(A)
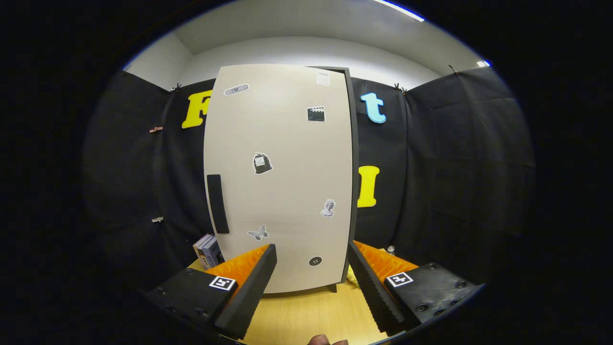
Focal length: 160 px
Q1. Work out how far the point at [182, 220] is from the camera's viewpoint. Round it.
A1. It's roughly 68 cm from the lens.

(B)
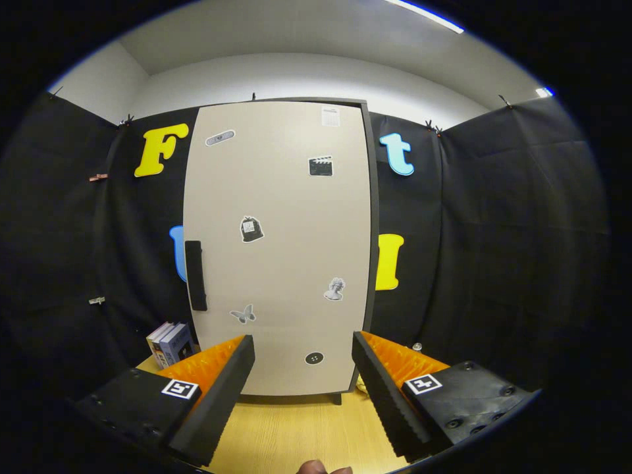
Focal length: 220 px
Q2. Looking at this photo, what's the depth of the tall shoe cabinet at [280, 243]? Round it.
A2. I'd estimate 36 cm.

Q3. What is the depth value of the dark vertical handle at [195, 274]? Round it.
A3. Looks like 32 cm.

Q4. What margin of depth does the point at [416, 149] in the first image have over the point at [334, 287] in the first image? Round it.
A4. The point at [416, 149] in the first image is farther by 47 cm.

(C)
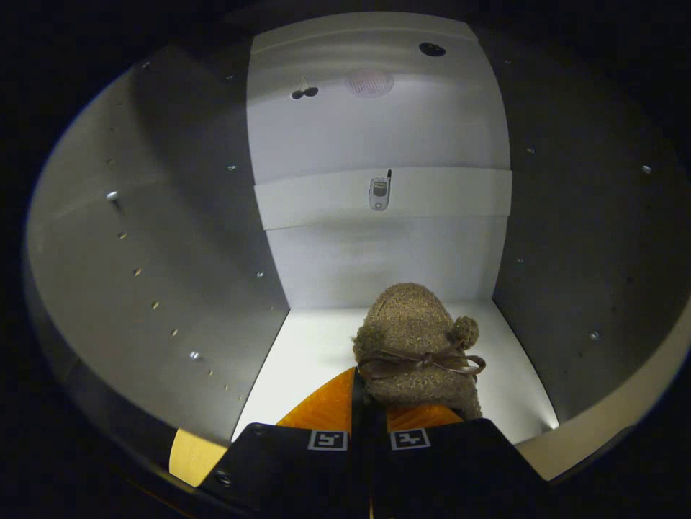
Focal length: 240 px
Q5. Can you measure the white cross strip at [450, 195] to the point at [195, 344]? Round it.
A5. Approximately 33 cm.

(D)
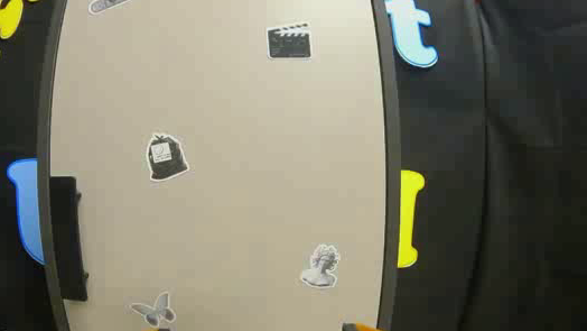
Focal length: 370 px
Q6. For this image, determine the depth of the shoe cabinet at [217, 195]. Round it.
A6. 36 cm from the camera.

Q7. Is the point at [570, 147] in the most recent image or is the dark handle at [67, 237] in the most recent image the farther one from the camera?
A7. The point at [570, 147] in the most recent image is more distant.

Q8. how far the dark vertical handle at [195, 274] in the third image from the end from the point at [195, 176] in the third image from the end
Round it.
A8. The distance is about 20 cm.

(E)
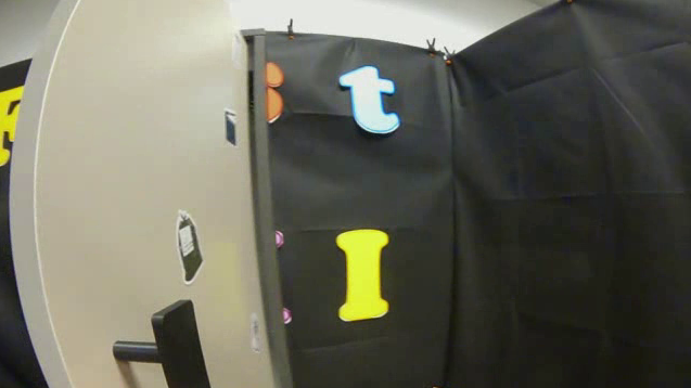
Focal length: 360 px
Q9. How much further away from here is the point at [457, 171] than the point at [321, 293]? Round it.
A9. I'd say 20 cm.

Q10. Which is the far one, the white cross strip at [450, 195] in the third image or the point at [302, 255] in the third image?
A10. That's the point at [302, 255] in the third image.

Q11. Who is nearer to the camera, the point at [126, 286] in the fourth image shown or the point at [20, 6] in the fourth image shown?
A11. The point at [126, 286] in the fourth image shown.

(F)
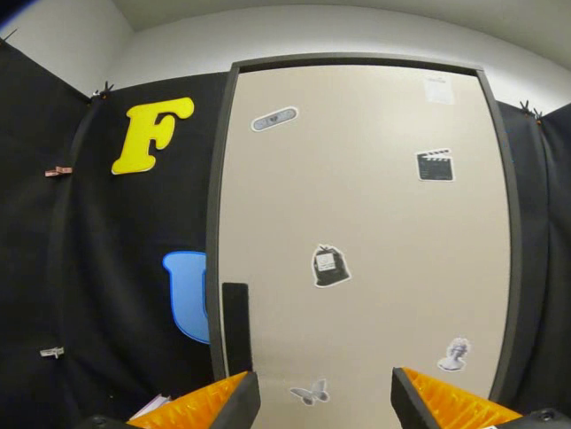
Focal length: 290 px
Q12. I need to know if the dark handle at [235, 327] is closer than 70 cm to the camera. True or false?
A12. True.

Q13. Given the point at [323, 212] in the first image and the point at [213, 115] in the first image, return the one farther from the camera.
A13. Looks like the point at [323, 212] in the first image.

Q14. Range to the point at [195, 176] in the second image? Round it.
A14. Maybe 33 cm.

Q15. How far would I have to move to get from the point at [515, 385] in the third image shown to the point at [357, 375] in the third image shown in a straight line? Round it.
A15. I'd say 21 cm.

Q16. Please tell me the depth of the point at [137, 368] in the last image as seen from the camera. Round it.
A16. That's 72 cm.

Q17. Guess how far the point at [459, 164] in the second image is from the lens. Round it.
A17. Looks like 99 cm.

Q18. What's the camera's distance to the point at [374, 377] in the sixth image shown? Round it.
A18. Roughly 28 cm.

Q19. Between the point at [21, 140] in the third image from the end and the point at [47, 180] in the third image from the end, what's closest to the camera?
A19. The point at [47, 180] in the third image from the end sits closer.

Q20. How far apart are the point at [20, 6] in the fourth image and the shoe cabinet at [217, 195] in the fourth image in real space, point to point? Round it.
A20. Looks like 94 cm.

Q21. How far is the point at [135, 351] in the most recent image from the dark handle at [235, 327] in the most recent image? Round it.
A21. Approximately 68 cm.

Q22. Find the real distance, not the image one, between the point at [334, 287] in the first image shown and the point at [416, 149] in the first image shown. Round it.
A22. About 116 cm apart.

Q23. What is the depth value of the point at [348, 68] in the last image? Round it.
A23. 36 cm or so.

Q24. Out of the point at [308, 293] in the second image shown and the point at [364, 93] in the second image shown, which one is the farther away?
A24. The point at [364, 93] in the second image shown, it's more distant.

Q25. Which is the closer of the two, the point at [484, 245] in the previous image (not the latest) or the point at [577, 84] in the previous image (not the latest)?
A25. Closer: the point at [577, 84] in the previous image (not the latest)

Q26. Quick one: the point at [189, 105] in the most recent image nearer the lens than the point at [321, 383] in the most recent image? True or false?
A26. False.

